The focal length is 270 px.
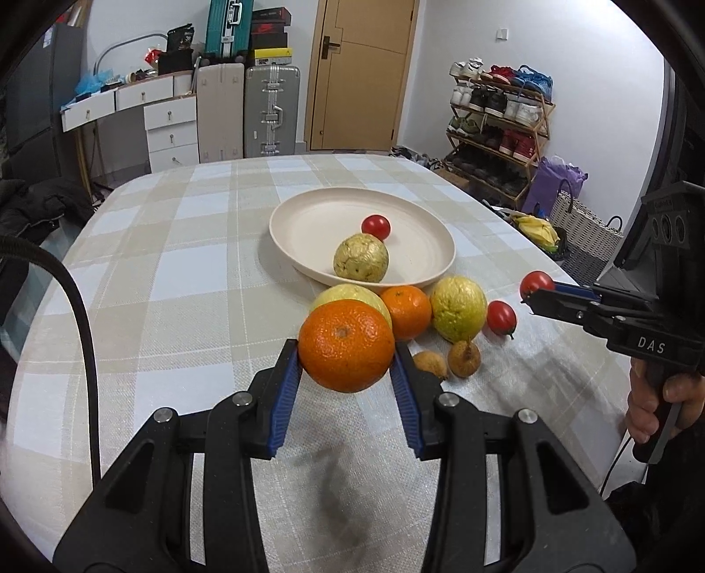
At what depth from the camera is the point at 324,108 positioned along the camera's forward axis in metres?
2.217

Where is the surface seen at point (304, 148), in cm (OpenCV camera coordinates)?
(-47.5, -138.2, 244.3)

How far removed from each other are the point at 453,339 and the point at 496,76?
1.953 m

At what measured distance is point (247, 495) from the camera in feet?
0.139

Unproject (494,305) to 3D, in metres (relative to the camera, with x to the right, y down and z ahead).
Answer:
(0.146, 0.021, 0.253)

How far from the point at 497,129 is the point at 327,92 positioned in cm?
159.8

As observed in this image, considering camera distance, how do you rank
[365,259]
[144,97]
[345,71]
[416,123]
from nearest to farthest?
[365,259] → [144,97] → [345,71] → [416,123]

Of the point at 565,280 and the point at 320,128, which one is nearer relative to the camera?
the point at 565,280

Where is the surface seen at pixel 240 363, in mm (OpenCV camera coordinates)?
(-86, 61, 193)

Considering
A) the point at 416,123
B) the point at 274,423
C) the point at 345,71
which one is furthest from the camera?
the point at 416,123

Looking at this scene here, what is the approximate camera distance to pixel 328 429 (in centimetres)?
16.5

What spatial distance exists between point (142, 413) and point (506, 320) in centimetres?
32.7

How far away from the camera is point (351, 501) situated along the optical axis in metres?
0.128

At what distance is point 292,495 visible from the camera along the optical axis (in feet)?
0.414

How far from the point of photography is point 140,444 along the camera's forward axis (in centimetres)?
4.7

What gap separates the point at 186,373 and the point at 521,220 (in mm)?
1168

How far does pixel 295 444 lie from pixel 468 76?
89.50 inches

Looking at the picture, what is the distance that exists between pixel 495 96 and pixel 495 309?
73.56 inches

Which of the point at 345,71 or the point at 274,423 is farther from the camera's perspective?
the point at 345,71

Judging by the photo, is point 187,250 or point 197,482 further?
point 187,250

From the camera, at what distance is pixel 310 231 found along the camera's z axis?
34.3cm

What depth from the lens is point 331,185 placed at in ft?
1.565

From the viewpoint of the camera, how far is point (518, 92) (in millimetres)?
1179
